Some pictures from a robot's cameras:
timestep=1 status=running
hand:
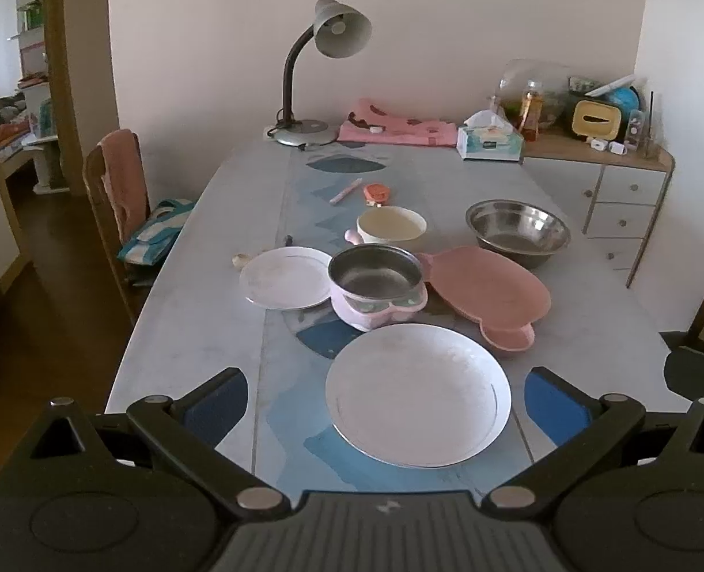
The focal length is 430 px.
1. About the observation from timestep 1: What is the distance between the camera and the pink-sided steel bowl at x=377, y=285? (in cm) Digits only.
61.5
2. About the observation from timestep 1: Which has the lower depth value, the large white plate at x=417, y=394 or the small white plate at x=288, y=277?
large white plate
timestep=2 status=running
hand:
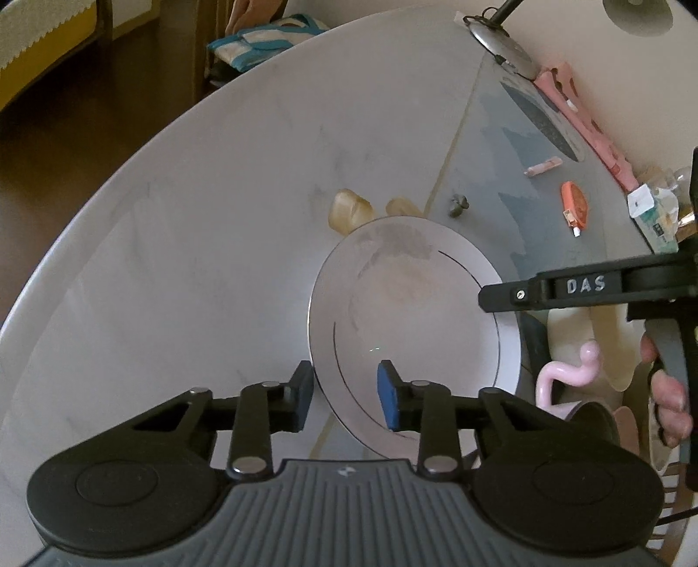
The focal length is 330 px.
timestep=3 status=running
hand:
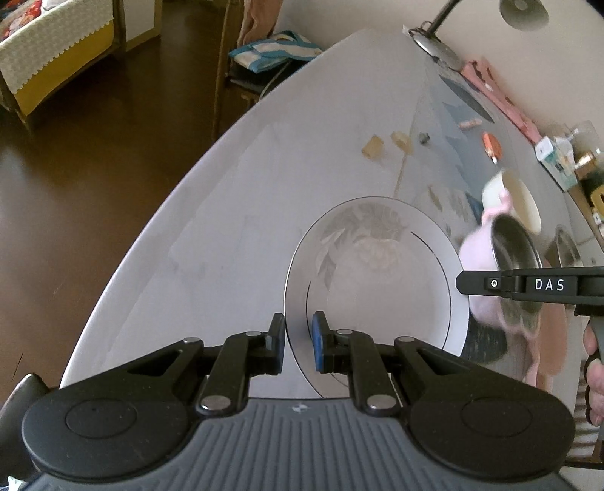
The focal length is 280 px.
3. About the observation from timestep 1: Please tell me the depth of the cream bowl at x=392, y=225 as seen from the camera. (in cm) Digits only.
73.0
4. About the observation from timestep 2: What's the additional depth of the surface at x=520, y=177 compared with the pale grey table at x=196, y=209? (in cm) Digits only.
14.7
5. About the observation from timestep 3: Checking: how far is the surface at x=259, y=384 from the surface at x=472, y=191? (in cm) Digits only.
40.6
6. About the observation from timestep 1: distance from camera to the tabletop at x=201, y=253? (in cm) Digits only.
72.6
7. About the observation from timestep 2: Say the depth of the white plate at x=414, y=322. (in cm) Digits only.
19.6
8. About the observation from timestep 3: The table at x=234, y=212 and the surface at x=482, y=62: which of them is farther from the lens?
surface at x=482, y=62
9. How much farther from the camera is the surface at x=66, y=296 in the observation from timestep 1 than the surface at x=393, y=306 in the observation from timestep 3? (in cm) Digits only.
158.8
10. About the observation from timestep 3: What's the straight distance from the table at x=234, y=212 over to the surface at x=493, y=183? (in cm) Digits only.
36.7
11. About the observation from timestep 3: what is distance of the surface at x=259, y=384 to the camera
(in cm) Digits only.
19.9
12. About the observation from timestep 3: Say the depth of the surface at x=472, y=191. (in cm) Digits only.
38.0
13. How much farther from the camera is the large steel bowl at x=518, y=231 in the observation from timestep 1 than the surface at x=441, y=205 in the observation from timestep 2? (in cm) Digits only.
52.0
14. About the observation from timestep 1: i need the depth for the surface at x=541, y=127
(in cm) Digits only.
125.9
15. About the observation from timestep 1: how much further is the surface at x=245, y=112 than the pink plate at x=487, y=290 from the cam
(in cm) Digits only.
69.9
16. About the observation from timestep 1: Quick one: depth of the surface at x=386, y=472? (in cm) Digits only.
41.8
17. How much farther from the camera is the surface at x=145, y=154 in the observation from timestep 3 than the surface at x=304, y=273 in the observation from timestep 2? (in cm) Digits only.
88.3
